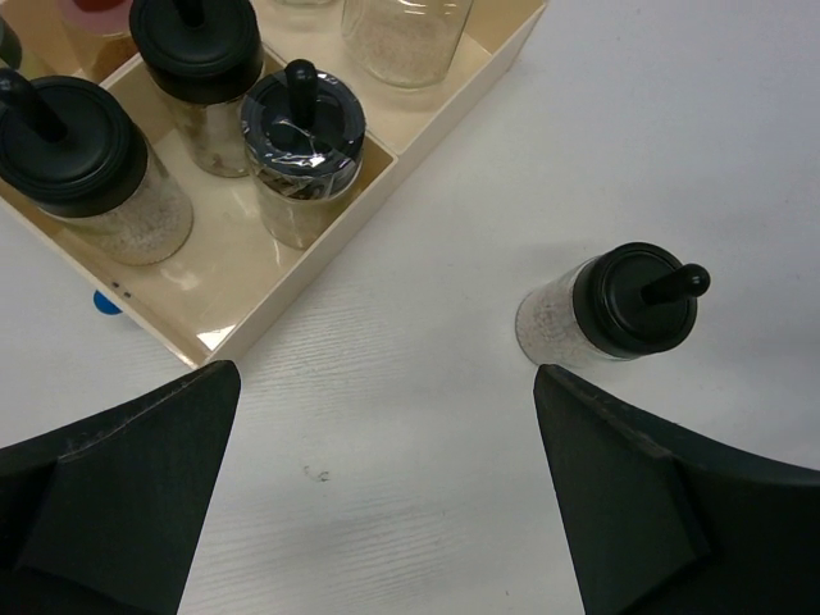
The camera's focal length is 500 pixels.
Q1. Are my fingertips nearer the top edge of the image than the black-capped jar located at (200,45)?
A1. no

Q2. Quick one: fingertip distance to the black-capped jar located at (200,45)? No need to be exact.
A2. 20 centimeters

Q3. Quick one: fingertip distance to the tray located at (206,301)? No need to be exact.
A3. 22 centimeters

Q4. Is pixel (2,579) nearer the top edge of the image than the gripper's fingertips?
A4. no

